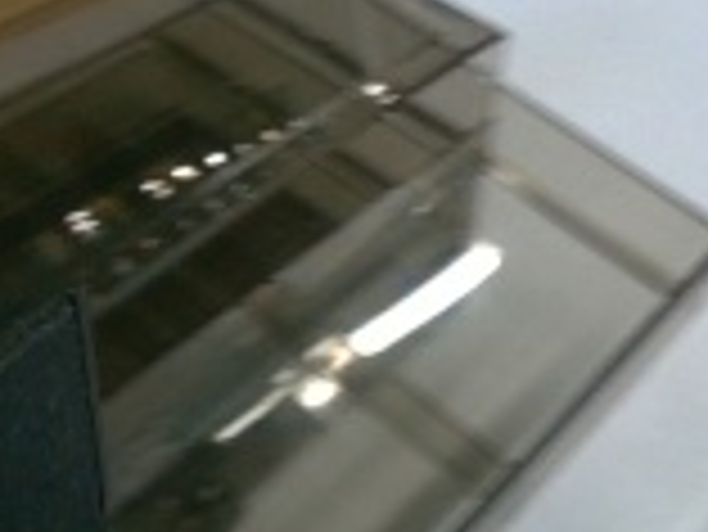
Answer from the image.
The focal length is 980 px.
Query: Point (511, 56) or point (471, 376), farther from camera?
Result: Point (511, 56)
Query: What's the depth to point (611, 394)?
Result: About 187 millimeters
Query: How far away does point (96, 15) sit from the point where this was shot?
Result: About 310 millimeters
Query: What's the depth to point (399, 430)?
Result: About 281 millimeters
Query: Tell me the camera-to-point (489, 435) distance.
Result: About 280 millimeters
